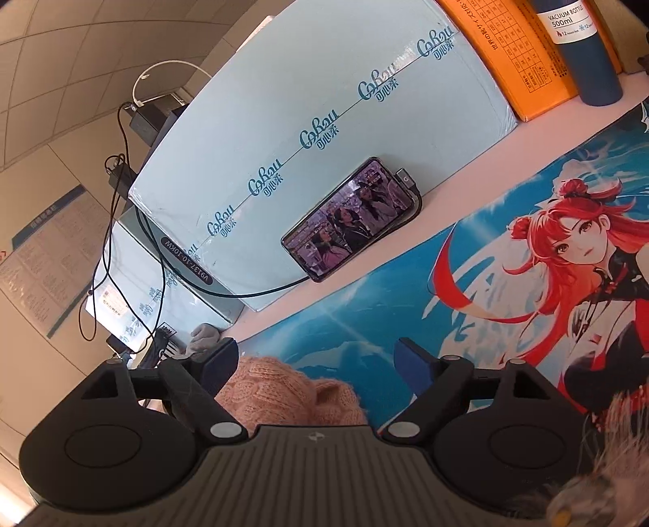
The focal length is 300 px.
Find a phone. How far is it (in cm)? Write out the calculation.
Pixel: (370, 202)
Endpoints: (326, 197), (368, 245)
Apparent size = √((368 - 326)² + (245 - 197)²) = 64 px
Physical size ≈ 7.5 cm
Depth = focal length · physical size / apparent size = 300 · 7.5 / 64 = 35.2 cm
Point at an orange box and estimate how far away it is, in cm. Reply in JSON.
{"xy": [517, 66], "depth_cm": 23.2}
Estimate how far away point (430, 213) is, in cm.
31.0
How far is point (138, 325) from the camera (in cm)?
63.6
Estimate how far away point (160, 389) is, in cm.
8.3
